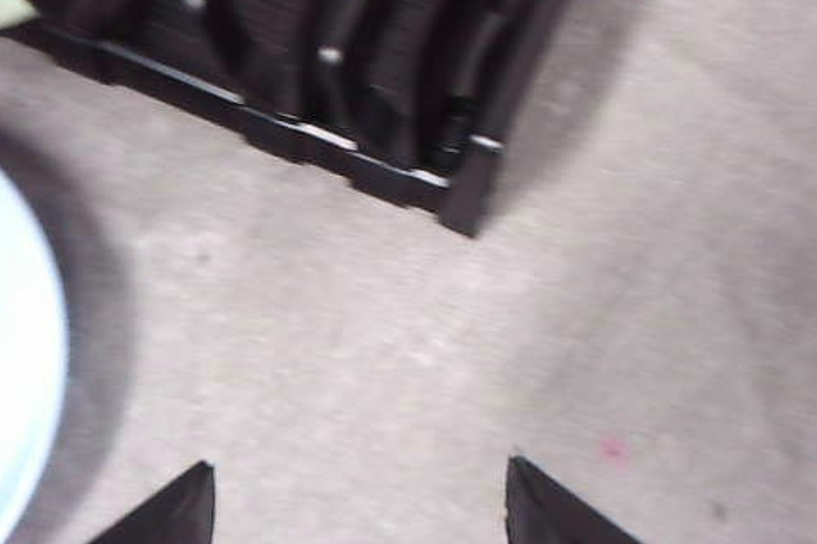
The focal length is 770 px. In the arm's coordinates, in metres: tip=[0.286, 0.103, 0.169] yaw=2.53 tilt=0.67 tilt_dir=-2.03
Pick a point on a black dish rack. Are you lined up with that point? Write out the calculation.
Black dish rack: at (367, 34)
Spot straight below the gripper: (405, 509)
Offset right in the image ≈ -0.007 m
Offset up in the image ≈ 0.133 m
Image right, in the arm's axes = (cos(yaw), sin(yaw)) = (cos(2.53), sin(2.53)) = (-0.819, 0.574)
Image up, in the arm's axes = (-sin(yaw), cos(yaw)) = (-0.574, -0.819)
Move = offset right × image right + offset up × image up = -0.007 × (-0.819, 0.574) + 0.133 × (-0.574, -0.819) = (-0.071, -0.113) m
Goal = tip + move = (0.286, 0.103) + (-0.071, -0.113) = (0.215, -0.010) m
Length of the move = √((-0.071)² + (-0.113)²) = 0.133 m
Lined up (within 0.02 m)? 0.133 ≥ 0.02, so no
